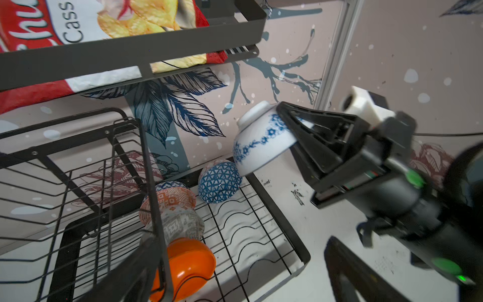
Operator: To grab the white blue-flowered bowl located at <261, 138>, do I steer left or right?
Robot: right
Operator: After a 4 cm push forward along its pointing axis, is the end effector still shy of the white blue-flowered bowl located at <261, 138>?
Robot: yes
